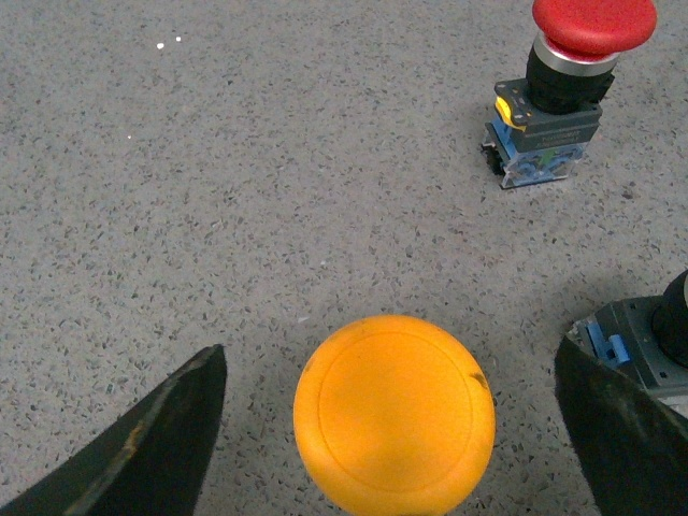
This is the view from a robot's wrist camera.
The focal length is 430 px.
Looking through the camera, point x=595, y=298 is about 16.8 centimetres away.
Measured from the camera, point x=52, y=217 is 19.6 centimetres away.
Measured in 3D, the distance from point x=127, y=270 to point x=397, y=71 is 17.5 centimetres.
